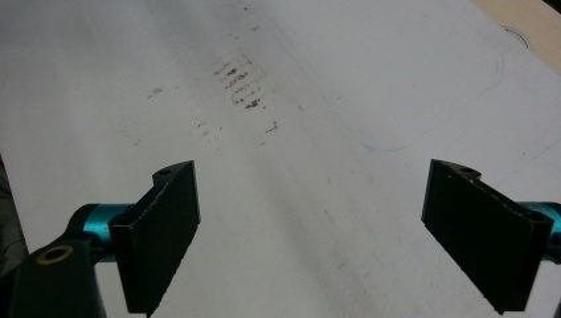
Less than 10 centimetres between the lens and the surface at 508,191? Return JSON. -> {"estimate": false}
